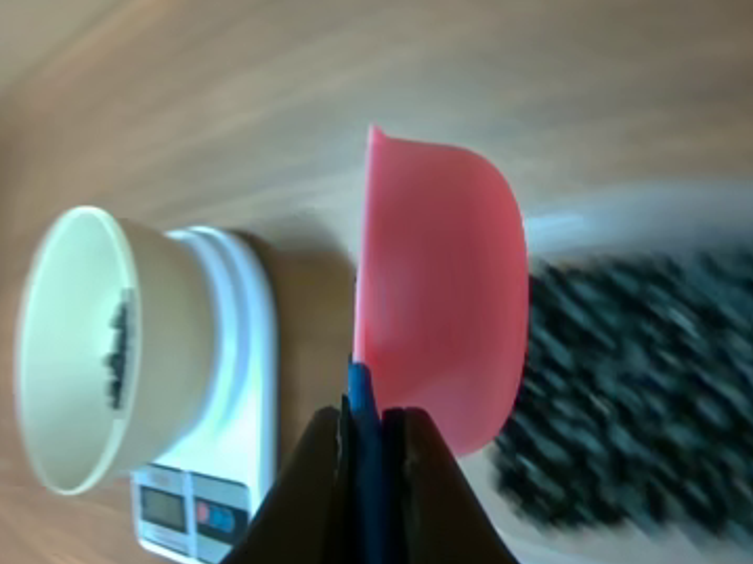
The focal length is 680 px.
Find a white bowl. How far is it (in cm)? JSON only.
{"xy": [137, 254], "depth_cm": 37.0}
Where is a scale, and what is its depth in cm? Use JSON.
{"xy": [198, 489], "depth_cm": 42.8}
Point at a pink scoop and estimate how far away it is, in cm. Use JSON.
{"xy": [439, 298], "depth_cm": 12.5}
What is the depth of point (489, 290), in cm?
13.2
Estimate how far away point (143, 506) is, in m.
0.479
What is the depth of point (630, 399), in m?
0.229
